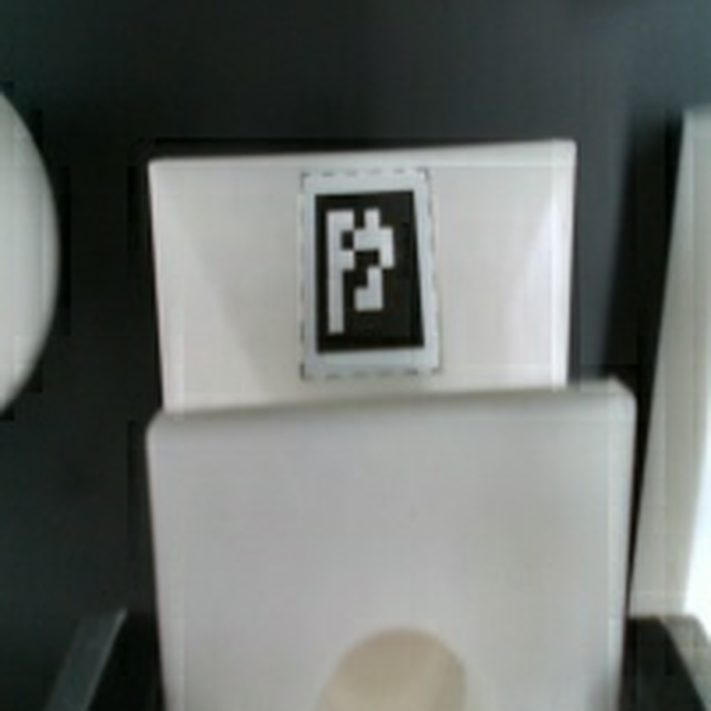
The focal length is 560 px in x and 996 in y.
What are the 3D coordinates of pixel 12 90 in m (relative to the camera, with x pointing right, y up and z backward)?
(-0.112, 0.049, -0.183)

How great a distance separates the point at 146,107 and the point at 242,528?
0.419 ft

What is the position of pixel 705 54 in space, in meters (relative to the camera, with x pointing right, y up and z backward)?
(0.114, 0.055, -0.181)

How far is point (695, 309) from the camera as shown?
0.174 metres

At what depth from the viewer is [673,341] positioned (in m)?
0.184

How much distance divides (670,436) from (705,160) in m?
0.050

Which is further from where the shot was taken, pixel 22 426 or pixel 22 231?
pixel 22 426

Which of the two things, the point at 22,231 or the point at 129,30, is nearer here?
the point at 22,231

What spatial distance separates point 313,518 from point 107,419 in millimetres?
137

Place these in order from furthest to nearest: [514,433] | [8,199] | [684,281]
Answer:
[684,281]
[8,199]
[514,433]

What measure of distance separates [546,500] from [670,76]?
139 mm

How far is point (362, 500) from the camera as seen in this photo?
83 mm

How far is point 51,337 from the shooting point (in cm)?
19.2

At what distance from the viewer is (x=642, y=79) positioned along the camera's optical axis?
0.182 m

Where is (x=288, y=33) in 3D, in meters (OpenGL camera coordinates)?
(-0.022, 0.059, -0.181)

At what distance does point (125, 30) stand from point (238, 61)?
3.6 centimetres

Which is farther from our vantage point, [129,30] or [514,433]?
[129,30]

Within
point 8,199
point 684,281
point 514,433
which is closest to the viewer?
point 514,433

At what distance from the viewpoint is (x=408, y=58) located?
0.596ft

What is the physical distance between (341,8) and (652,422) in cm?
13.2

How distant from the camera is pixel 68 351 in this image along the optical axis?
19.2cm

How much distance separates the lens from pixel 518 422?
0.269 ft

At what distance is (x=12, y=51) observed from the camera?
182 mm
